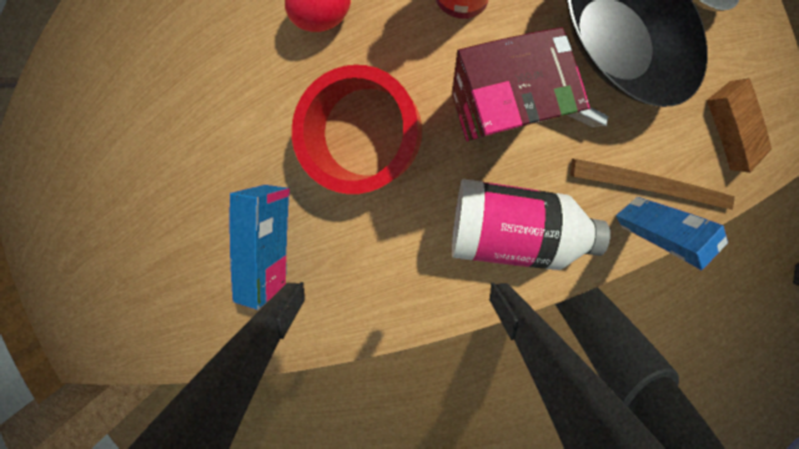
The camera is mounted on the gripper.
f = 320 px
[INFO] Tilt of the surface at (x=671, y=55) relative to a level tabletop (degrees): 53 deg
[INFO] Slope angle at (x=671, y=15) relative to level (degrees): 59 deg
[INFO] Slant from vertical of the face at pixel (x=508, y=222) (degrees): 75 deg
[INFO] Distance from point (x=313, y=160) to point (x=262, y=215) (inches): 2.5 inches
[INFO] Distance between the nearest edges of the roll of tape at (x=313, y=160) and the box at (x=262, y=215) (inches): 1.6 inches
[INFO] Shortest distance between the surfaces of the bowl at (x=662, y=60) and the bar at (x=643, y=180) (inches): 2.5 inches
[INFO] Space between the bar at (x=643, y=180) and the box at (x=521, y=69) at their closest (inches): 2.0 inches
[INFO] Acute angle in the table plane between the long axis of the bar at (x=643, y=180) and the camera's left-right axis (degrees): 5 deg
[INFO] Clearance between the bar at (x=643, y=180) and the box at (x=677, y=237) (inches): 0.3 inches
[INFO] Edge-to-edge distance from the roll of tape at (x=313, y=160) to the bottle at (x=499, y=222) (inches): 1.6 inches
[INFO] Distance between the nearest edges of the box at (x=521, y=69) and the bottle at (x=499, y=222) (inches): 1.1 inches
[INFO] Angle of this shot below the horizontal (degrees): 75 deg
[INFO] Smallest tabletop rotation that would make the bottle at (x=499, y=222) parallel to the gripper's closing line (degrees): 6 deg
